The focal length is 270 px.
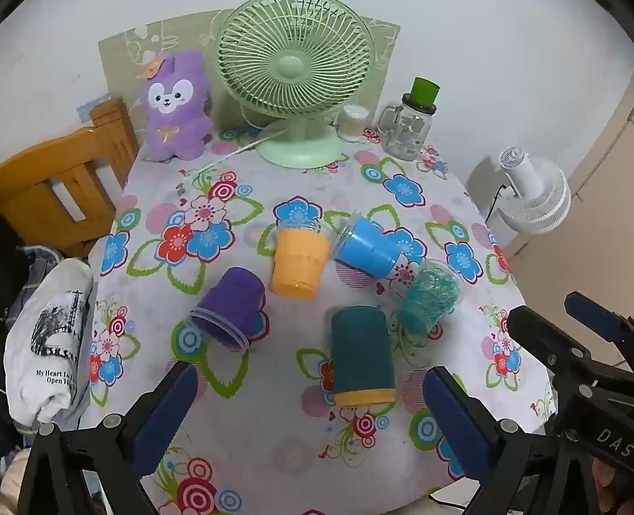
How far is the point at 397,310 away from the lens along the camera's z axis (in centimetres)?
32.6

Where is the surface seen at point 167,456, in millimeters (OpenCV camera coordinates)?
(-169, 221, 209)

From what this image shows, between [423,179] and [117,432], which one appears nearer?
[117,432]

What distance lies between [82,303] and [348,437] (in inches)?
22.45

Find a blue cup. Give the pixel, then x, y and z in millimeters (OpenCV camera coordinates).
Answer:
(367, 247), at (64, -13, 335)

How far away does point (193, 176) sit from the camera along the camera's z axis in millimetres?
446

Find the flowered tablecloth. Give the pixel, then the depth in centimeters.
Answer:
(261, 441), 24.2 centimeters

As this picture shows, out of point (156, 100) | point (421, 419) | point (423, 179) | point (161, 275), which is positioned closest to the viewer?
point (421, 419)

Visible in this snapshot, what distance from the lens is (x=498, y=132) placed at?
67.2cm

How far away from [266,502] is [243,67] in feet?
1.744

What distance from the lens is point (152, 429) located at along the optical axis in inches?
2.49

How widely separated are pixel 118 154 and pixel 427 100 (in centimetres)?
65.0

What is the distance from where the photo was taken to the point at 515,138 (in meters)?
0.696

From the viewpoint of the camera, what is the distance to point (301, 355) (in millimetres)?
305

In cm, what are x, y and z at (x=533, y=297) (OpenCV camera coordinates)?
(119.8, 17.8, 112.7)

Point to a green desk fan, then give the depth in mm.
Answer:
[295, 75], 296 mm

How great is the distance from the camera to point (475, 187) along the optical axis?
35.39 inches

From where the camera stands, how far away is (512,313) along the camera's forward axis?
0.111 meters

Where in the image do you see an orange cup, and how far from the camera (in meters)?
[300,261], 0.309 meters

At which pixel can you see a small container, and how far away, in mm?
[352,119], 520 mm

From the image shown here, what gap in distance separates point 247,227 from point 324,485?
1.190 feet

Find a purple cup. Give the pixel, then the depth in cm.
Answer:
[229, 307], 26.1 cm
